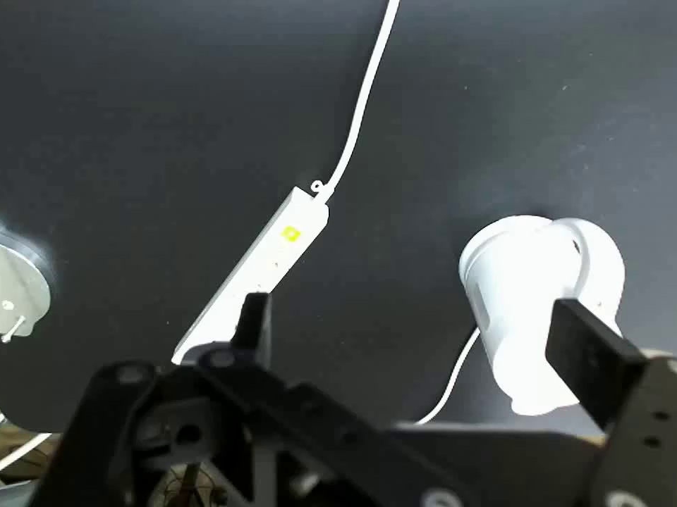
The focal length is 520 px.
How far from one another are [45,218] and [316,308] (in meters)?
0.369

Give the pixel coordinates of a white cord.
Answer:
(364, 91)

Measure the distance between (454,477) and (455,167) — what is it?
1.774ft

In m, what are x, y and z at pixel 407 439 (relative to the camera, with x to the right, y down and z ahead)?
(0.012, 0.032, 0.090)

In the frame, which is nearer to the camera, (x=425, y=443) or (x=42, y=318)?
(x=425, y=443)

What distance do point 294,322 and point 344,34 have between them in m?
0.387

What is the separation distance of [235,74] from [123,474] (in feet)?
1.678

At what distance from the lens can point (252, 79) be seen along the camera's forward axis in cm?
53.8

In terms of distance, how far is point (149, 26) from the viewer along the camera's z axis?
51.0cm

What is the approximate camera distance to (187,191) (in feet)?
2.022

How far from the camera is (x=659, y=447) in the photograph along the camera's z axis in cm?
8.5

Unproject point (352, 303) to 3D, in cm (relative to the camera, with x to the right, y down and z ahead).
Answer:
(1.8, 6.9, 70.7)

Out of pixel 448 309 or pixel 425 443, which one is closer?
pixel 425 443

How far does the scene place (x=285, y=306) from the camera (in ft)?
2.343

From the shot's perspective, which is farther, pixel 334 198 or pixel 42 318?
pixel 42 318

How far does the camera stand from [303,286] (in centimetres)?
69.2

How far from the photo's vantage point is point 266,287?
662mm

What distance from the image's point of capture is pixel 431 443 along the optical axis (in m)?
0.092
